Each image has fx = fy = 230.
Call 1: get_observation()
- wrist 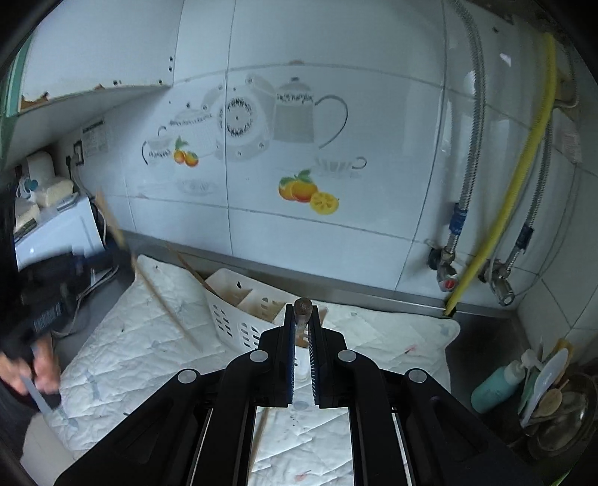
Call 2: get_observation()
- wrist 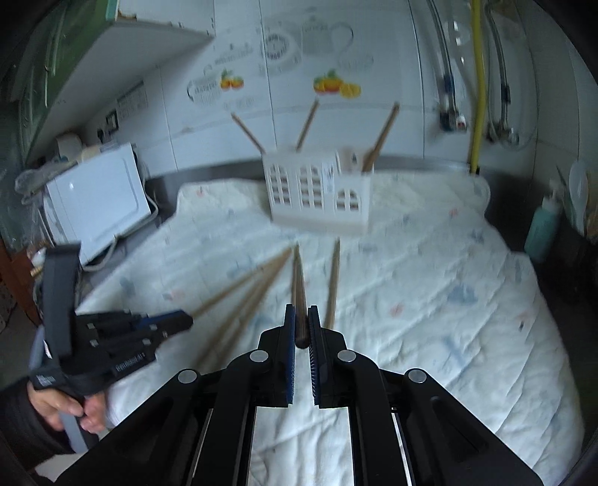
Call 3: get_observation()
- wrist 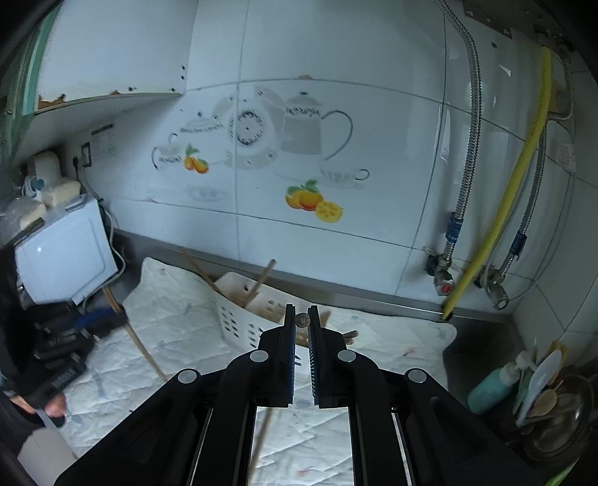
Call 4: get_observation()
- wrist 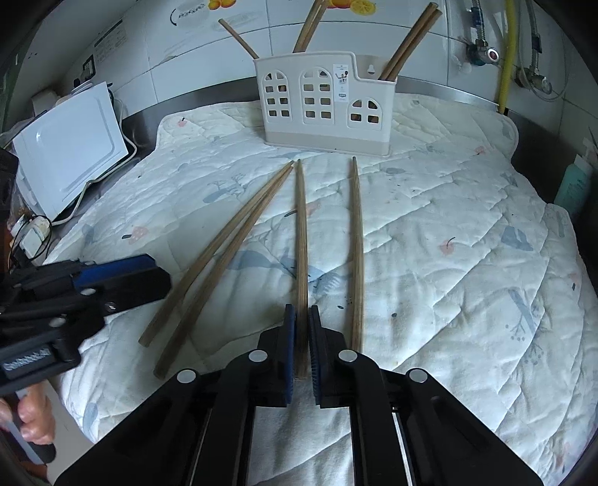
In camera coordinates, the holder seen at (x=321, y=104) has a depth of 251mm.
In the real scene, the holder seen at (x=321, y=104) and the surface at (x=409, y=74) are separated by 215mm, point to point.
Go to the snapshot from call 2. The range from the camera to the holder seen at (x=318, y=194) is 371mm.
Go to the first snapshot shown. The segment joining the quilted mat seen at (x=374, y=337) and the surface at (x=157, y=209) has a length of 553mm.
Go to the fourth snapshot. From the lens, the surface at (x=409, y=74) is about 281mm away.
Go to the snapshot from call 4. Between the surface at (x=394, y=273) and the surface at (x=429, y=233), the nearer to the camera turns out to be the surface at (x=394, y=273).
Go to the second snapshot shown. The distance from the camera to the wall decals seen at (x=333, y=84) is 377mm.
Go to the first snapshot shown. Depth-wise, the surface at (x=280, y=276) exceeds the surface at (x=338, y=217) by 69mm.
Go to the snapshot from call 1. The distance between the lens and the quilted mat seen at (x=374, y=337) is 420mm.
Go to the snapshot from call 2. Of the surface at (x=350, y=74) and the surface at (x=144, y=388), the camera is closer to the surface at (x=144, y=388).
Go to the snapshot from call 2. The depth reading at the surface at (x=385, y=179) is 431mm.
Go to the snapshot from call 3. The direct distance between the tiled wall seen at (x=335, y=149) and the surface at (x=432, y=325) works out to 371mm.
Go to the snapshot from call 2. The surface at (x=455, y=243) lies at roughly 327mm from the camera.
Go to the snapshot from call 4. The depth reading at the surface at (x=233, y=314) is 132mm.
